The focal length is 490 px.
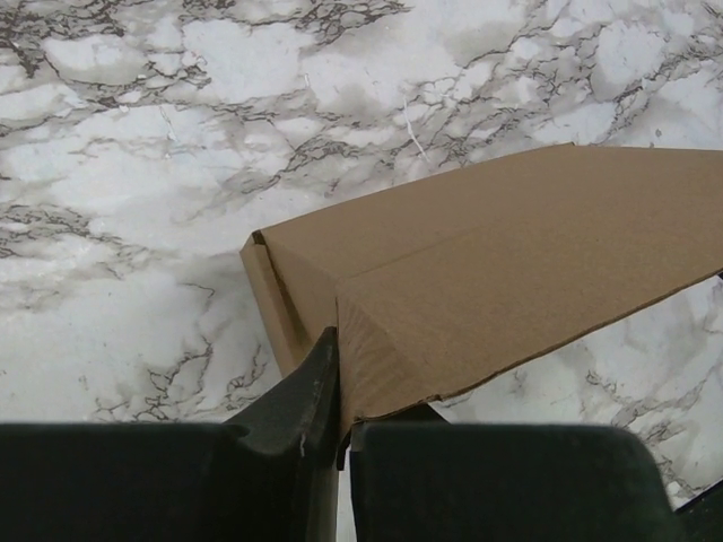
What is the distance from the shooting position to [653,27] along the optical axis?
1.142ft

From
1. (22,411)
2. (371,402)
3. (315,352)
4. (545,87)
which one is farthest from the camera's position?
(545,87)

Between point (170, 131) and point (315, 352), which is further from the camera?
point (170, 131)

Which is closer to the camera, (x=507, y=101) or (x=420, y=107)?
(x=420, y=107)

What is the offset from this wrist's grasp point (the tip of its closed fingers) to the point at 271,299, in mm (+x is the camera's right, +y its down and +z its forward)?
(-36, -8, 67)

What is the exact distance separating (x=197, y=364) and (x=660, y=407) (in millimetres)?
321

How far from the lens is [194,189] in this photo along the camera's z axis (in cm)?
23.8

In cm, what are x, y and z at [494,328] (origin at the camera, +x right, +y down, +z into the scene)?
(2.9, 1.2, 10.5)

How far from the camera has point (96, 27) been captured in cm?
22.5

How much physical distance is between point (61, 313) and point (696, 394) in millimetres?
419

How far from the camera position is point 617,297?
4.23 inches

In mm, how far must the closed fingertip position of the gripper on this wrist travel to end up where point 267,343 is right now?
111

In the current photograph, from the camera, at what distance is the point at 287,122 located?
0.835 feet

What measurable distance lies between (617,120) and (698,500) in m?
0.293

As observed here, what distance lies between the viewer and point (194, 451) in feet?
0.109

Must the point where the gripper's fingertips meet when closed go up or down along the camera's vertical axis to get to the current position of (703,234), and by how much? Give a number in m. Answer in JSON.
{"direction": "up", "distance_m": 0.031}

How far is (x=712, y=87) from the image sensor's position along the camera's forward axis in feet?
1.213

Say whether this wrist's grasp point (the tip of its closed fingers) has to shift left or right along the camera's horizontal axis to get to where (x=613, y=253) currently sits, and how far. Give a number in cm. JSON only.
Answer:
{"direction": "right", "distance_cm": 7.1}

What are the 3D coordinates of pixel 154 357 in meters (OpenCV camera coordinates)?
(-0.097, 0.041, 0.231)

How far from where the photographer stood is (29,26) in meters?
0.216

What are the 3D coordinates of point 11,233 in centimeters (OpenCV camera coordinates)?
(-15.0, -1.6, 21.3)

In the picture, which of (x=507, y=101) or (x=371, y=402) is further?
(x=507, y=101)

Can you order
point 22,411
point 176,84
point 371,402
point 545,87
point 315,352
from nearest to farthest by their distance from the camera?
point 371,402, point 315,352, point 22,411, point 176,84, point 545,87

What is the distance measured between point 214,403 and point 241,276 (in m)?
0.064

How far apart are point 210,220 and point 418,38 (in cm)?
15.8

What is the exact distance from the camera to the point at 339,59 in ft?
0.869

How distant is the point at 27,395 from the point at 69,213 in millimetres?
81
